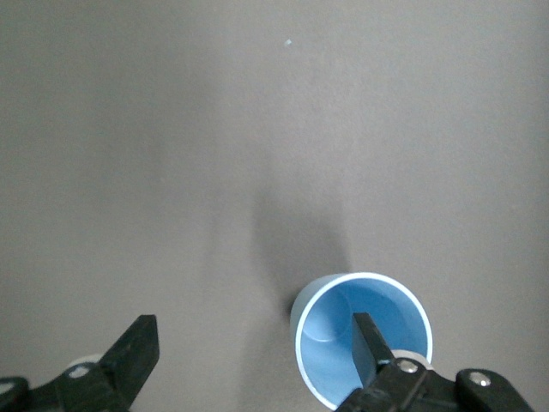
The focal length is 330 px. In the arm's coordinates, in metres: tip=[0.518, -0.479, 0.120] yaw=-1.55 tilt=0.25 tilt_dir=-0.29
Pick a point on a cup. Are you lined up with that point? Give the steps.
Cup: pixel (324, 306)
Where the gripper would land: (254, 303)
Error right in the picture ≈ 0.060 m
Error up in the picture ≈ -0.004 m
Picture right, in the arm's axes = (cos(yaw), sin(yaw)) = (cos(-1.55), sin(-1.55)) = (0.021, -1.000)
Picture up, in the arm's axes = (-sin(yaw), cos(yaw)) = (1.000, 0.021)
Move = error right × picture right + error up × picture up = 0.060 × (0.021, -1.000) + (-0.004) × (1.000, 0.021) = (-0.003, -0.060) m
New position = tip + move = (0.518, -0.479) + (-0.003, -0.060) = (0.515, -0.539) m
Distance to move = √((-0.003)² + (-0.060)²) = 0.060 m
Lined up (within 0.02 m)? 0.060 ≥ 0.02, so no
